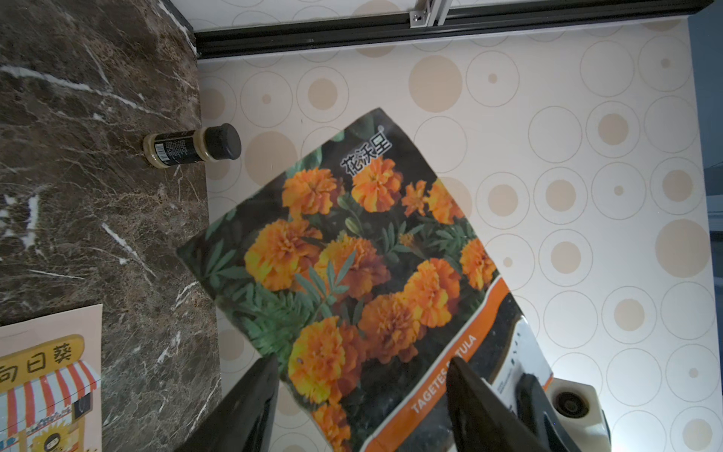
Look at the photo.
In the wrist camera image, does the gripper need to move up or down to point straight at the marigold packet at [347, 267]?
As shown by the wrist cam, the gripper reaches the marigold packet at [347, 267] in aim by moving up.
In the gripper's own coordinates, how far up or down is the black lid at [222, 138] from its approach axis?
Aligning the fingers with the black lid at [222, 138], as seen in the wrist camera, takes a vertical move of 3.9 centimeters up.
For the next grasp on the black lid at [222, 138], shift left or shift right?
Measured against the claw, the black lid at [222, 138] lies left.
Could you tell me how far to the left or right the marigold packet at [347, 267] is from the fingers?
The lateral offset of the marigold packet at [347, 267] from the gripper fingertips is 0.5 centimeters to the left.
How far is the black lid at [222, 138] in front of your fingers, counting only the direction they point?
Looking down the gripper's axis, the fingertips are behind the black lid at [222, 138] by 25.1 centimeters.
